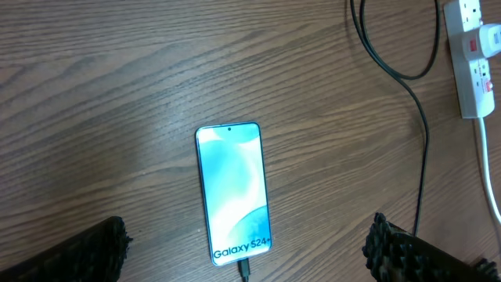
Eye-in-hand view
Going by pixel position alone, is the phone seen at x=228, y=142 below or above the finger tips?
above
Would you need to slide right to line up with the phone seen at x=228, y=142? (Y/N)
N
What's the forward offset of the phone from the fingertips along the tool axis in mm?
186
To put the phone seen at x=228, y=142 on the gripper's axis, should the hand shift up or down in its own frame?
down
